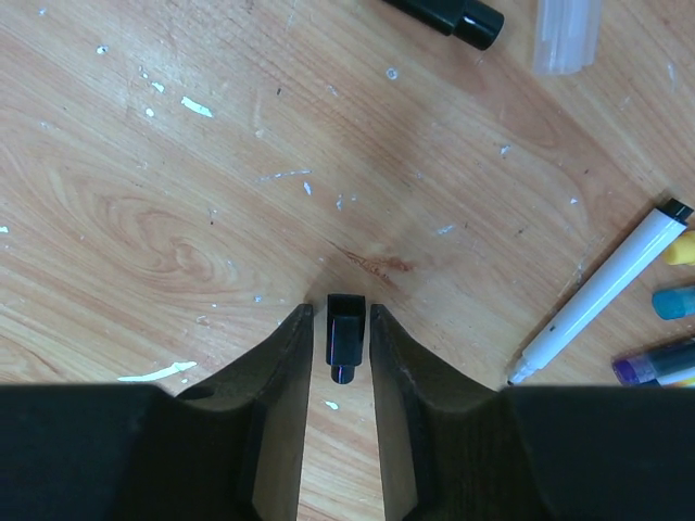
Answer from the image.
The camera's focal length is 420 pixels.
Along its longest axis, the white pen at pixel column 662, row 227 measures 3 inches.
